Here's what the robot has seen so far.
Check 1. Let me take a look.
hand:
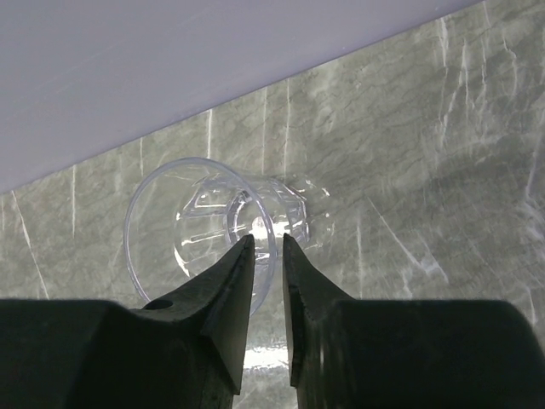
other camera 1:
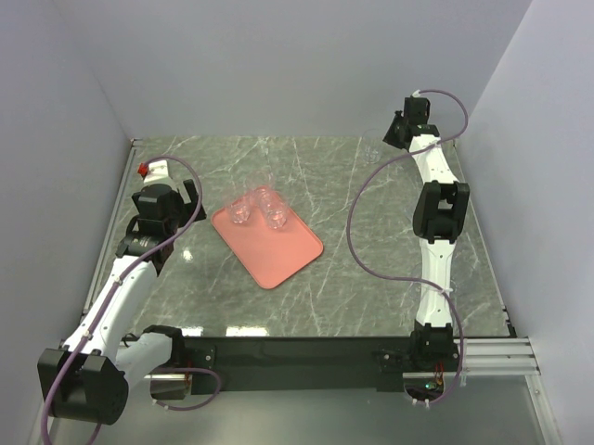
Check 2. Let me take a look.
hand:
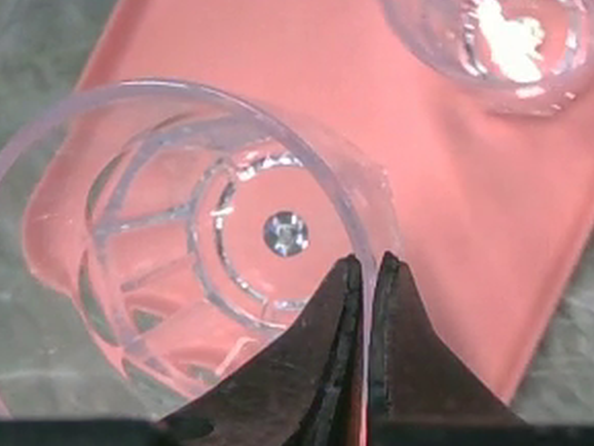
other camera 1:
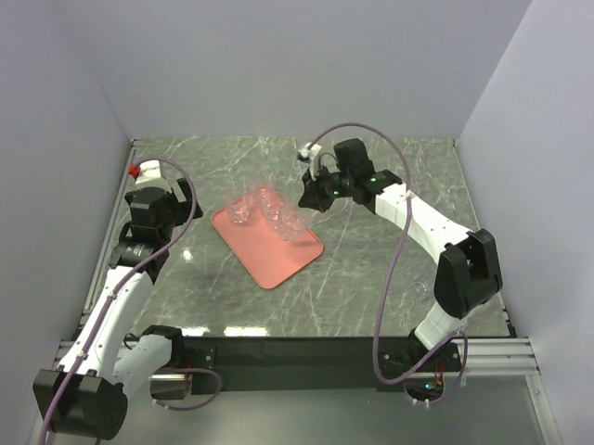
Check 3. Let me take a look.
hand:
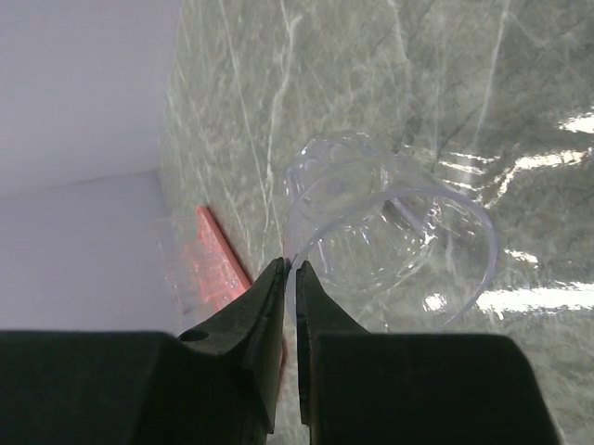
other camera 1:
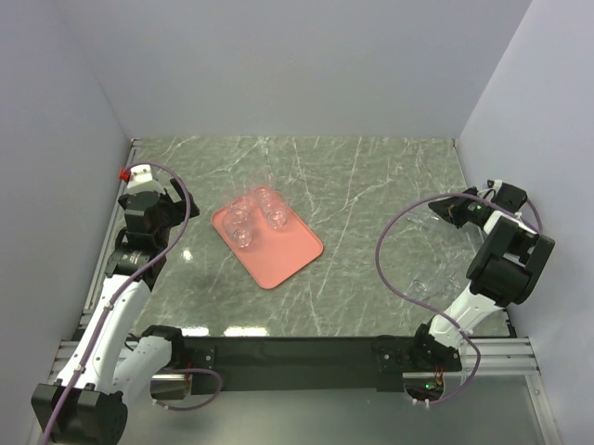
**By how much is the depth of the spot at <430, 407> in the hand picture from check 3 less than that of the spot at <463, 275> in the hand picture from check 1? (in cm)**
16.8 centimetres

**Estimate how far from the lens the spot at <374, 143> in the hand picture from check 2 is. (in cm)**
33.1 centimetres

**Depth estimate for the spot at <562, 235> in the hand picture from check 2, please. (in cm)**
30.3 centimetres

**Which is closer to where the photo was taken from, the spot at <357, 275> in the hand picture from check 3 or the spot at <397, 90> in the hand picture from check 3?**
The spot at <397, 90> in the hand picture from check 3

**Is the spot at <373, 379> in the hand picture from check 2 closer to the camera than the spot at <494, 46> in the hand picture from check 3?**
Yep

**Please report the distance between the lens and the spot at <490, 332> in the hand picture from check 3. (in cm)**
18.3 centimetres

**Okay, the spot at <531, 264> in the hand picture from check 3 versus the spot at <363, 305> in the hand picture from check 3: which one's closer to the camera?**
The spot at <531, 264> in the hand picture from check 3

